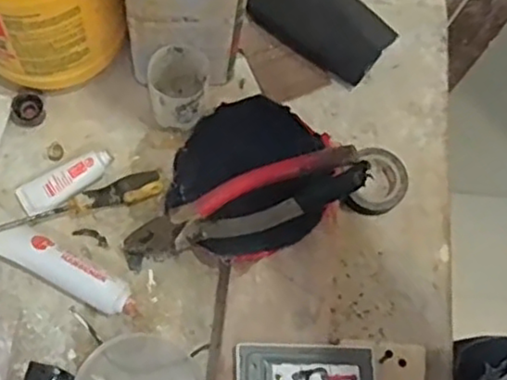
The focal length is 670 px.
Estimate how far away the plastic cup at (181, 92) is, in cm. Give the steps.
Edge pixels: (177, 45), (177, 128)
Real span parallel to the image plane ≈ 8.0 cm
Apparent span = 128 - 45 = 83 px
Distance from the camera = focal length · real span / apparent span = 670 · 8.0 / 83 = 64.6 cm
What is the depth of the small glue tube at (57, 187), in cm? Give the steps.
Edge pixels: (20, 204), (112, 158)
Real span parallel to the image plane ≈ 10.1 cm
Apparent span = √((112 - 20)² + (204 - 158)²) = 103 px
Distance from the camera = focal length · real span / apparent span = 670 · 10.1 / 103 = 65.7 cm
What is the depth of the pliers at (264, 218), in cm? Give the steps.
Edge pixels: (124, 241), (366, 172)
Real span parallel to the image plane ≈ 22.3 cm
Apparent span = √((366 - 124)² + (241 - 172)²) = 252 px
Distance from the camera = focal length · real span / apparent span = 670 · 22.3 / 252 = 59.3 cm
